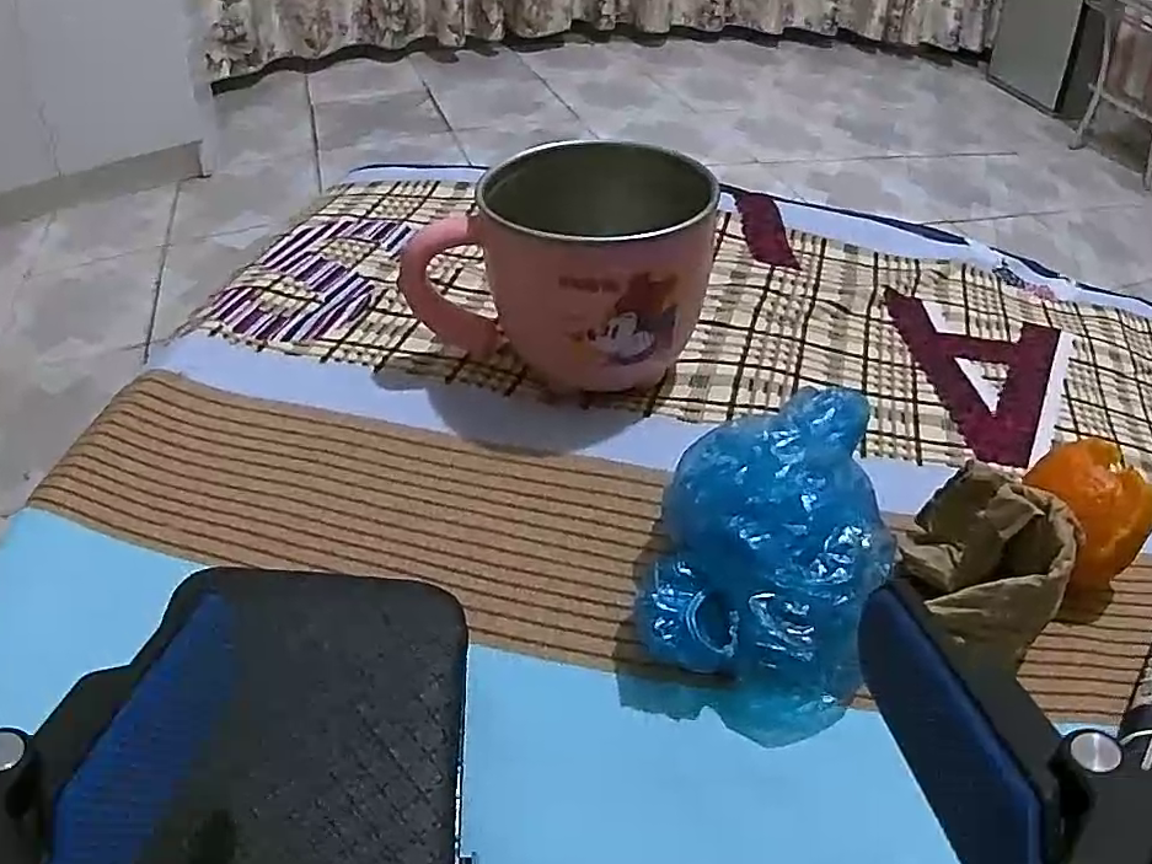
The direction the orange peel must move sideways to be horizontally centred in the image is left.
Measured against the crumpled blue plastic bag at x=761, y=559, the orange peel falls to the right in the image.
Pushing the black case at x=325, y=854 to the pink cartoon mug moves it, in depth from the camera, farther
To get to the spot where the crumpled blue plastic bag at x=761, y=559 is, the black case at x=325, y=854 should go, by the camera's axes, 3.8 inches right, 2.2 inches up and 1.6 inches forward.
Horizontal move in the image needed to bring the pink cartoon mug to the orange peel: right.
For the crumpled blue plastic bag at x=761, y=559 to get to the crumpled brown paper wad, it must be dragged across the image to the right.
